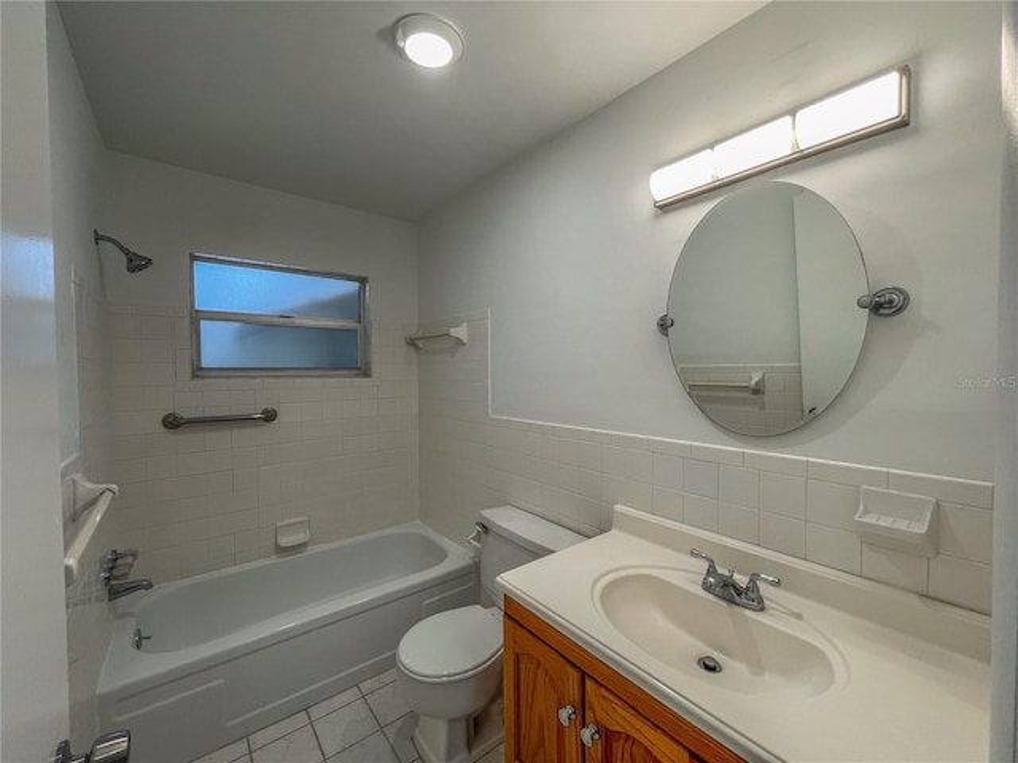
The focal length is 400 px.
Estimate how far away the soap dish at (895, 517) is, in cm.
89.4
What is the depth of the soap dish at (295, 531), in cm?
231.8
